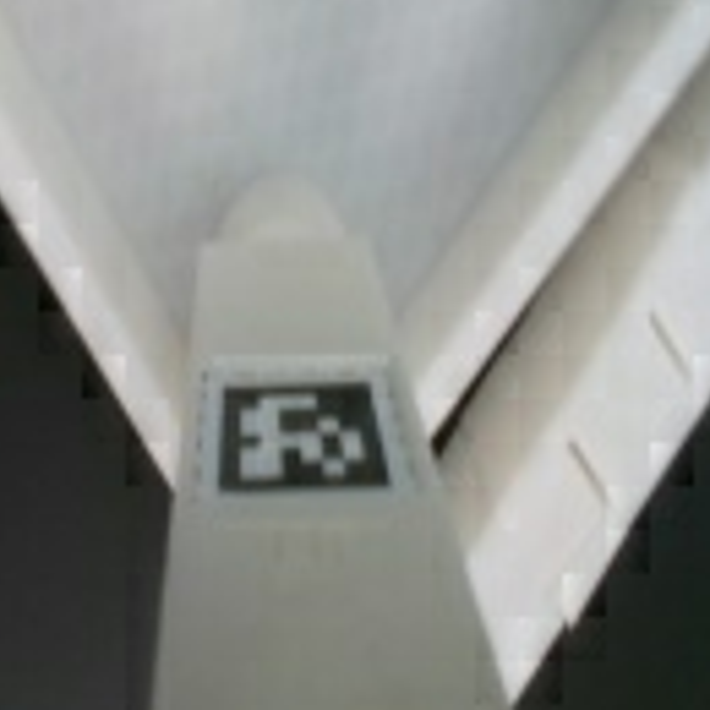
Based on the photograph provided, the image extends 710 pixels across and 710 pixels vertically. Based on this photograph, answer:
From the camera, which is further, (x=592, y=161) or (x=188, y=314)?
(x=188, y=314)

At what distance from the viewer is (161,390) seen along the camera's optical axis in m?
0.166

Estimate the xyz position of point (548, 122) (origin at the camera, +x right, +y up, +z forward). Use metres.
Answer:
(0.039, 0.027, 0.182)

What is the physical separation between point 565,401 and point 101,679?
113mm

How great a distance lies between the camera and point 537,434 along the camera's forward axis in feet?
0.574

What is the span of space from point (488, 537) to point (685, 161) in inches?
2.15

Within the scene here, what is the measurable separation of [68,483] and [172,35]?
0.063m

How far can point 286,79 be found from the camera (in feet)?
0.597

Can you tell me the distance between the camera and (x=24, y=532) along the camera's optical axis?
195 millimetres

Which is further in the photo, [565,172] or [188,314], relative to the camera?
[188,314]

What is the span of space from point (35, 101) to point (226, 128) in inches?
1.57

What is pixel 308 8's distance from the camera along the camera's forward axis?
0.180 meters

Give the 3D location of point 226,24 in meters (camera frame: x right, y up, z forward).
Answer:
(-0.027, 0.039, 0.179)

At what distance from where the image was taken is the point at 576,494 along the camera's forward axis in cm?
17.6

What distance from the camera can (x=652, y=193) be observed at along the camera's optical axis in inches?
6.90

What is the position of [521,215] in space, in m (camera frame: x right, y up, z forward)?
(0.032, 0.015, 0.172)

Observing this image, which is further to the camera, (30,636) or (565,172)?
(30,636)

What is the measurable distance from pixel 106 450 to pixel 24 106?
48 mm

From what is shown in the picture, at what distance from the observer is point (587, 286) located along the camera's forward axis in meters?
0.181

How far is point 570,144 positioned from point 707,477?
6.7 cm

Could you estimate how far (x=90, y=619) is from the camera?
0.200m
